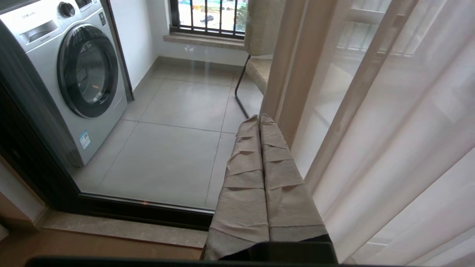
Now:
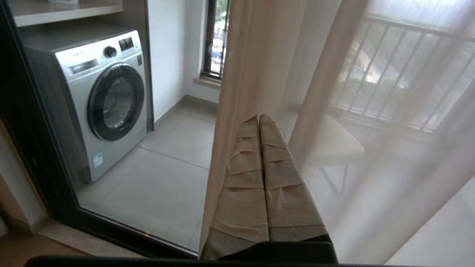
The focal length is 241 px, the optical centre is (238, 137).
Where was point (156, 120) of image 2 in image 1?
[134, 88]
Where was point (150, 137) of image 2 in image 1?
[132, 107]
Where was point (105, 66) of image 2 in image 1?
[66, 29]
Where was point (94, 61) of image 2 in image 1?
[50, 23]
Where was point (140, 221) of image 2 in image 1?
[149, 193]
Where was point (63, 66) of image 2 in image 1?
[15, 33]
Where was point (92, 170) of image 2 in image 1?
[82, 151]
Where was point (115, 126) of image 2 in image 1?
[95, 100]
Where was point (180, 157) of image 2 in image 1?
[171, 123]
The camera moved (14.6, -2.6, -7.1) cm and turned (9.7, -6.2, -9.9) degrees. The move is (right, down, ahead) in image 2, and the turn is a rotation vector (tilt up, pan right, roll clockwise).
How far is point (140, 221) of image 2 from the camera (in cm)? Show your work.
In image 1: (149, 193)
Lens distortion: small
Corrected for the turn = (149, 193) rotated by (-9.7, 6.2, 9.9) degrees = (162, 221)
Parallax in x = 162 - 140 = 22 px
Pixels from centre = 162 - 238 = -76 px
Depth = (focal length * move right - pixels from centre * move ahead) / parallax = (241 * 14.6 - (-76) * (-7.1)) / 22 = (3518.6 - 539.6) / 22 = 2979 / 22 = 135.4 cm
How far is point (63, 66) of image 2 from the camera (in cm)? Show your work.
In image 1: (15, 33)
Lens distortion: small
Corrected for the turn = (15, 33) rotated by (-9.7, 6.2, 9.9) degrees = (85, 56)
Parallax in x = 85 - 63 = 22 px
Pixels from centre = 85 - 238 = -153 px
Depth = (focal length * move right - pixels from centre * move ahead) / parallax = (241 * 14.6 - (-153) * (-7.1)) / 22 = (3518.6 - 1086.3) / 22 = 2432.3 / 22 = 110.6 cm
